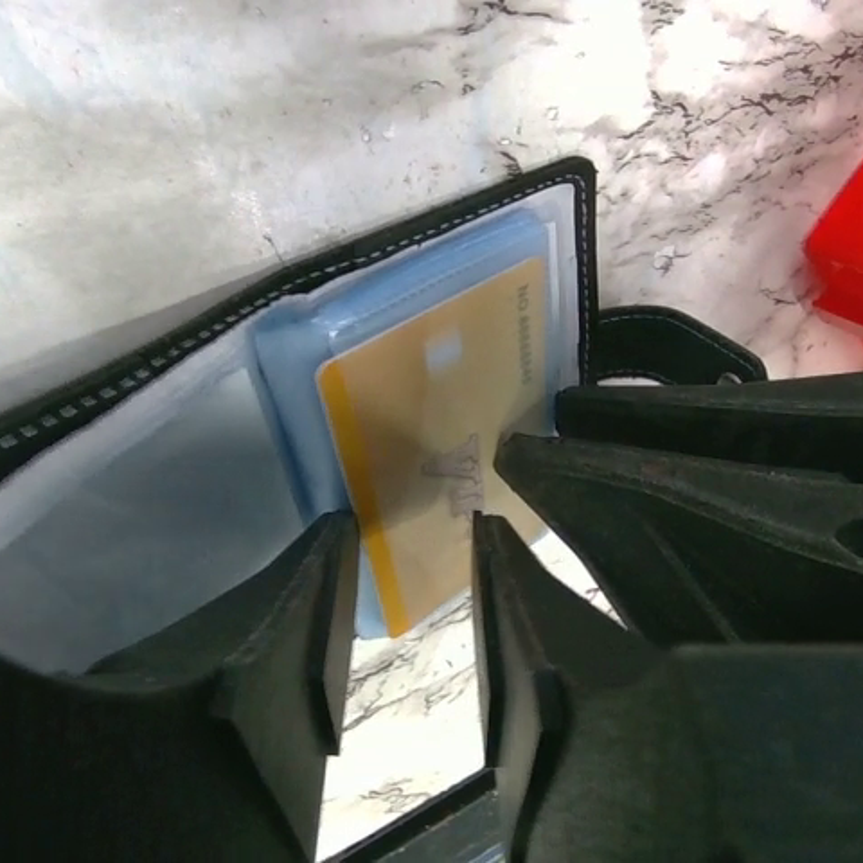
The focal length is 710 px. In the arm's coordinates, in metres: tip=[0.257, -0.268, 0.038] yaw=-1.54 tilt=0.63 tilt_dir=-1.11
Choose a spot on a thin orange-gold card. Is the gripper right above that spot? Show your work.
Thin orange-gold card: at (423, 400)
Where the gripper would land: (396, 509)
Gap right in the image ~ 0.008 m
Gap up in the image ~ 0.025 m
Image right, in the arm's axes = (cos(yaw), sin(yaw)) = (cos(-1.54), sin(-1.54)) = (0.031, -1.000)
Image up, in the arm's axes = (-sin(yaw), cos(yaw)) = (1.000, 0.031)
Move = gap right * image right + gap up * image up = 0.008 * (0.031, -1.000) + 0.025 * (1.000, 0.031) = (0.025, -0.007) m
New position = tip + move = (0.257, -0.268) + (0.025, -0.007) = (0.282, -0.275) m
Length of the move = sqrt(0.025**2 + (-0.007)**2) = 0.026 m
Lined up (within 0.02 m)? 0.026 >= 0.02, so no
